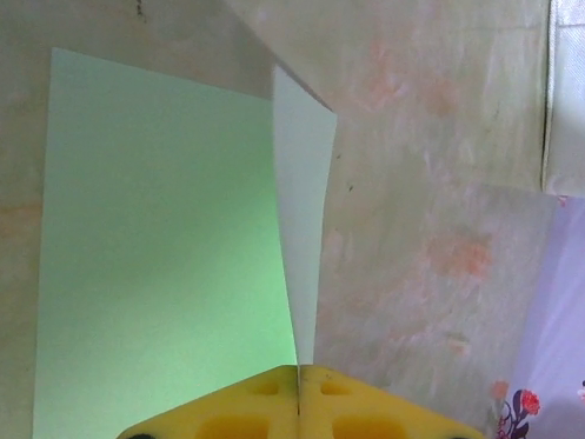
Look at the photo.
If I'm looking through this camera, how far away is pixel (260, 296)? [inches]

6.0 inches from the camera.

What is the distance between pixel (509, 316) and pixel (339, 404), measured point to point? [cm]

It's about 49.2 centimetres.

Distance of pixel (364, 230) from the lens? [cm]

20.1 centimetres from the camera.

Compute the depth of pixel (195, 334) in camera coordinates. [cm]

About 13.3 centimetres from the camera.

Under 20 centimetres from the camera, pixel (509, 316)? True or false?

False

